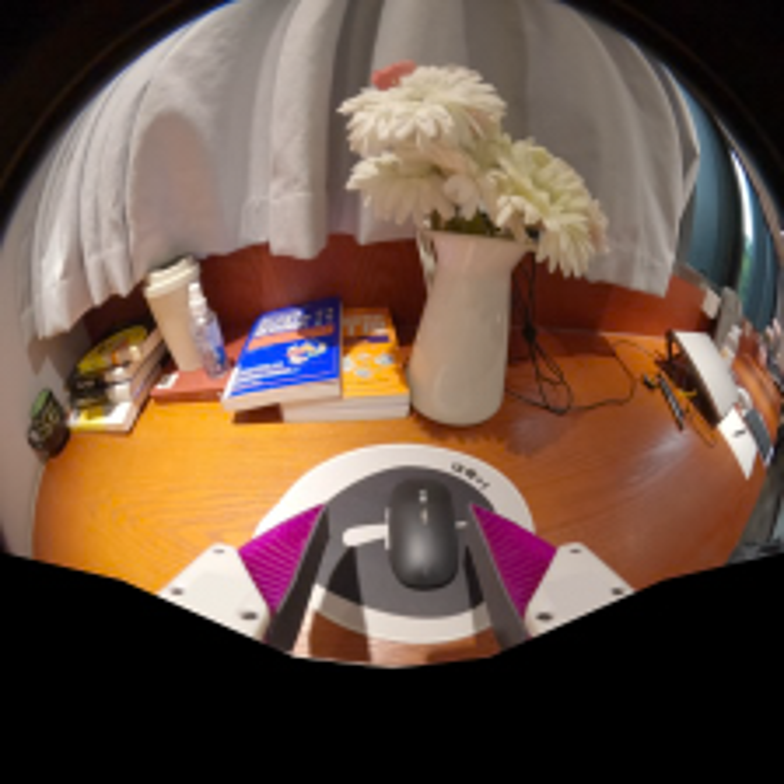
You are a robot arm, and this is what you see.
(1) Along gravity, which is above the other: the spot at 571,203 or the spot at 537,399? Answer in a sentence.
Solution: It's the spot at 571,203.
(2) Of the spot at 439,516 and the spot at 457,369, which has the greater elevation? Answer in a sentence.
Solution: The spot at 457,369 is higher.
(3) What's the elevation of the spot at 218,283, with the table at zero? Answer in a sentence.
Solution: It's 113 millimeters up.
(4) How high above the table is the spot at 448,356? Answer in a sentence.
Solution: It's 84 millimeters up.
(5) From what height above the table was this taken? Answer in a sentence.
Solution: The camera is at 267 millimeters.
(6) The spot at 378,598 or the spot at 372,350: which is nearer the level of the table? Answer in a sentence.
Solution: The spot at 378,598 is lower.
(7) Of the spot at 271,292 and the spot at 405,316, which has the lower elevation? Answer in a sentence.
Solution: The spot at 405,316 is lower.
